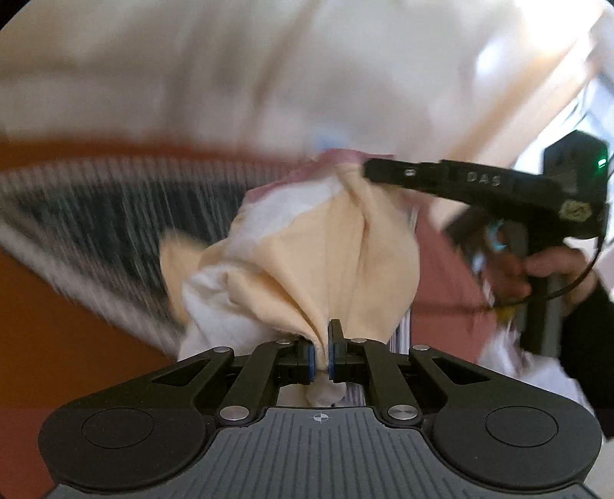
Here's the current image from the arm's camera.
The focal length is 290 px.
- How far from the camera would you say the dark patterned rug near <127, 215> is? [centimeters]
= 32
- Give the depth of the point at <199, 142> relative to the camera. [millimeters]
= 505
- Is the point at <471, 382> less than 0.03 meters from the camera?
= no
